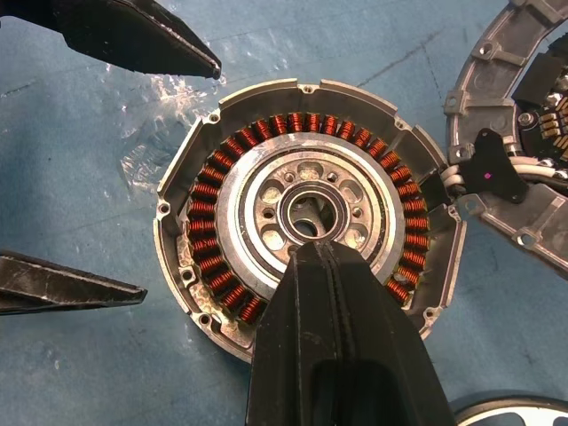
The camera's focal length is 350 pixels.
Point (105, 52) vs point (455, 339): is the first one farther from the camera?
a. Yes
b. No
b
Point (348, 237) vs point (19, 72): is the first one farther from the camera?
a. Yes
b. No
b
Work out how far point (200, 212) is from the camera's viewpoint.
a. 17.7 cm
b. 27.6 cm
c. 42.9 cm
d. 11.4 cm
d
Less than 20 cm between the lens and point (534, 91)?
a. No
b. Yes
b
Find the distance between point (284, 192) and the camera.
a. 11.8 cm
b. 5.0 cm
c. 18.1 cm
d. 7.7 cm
a
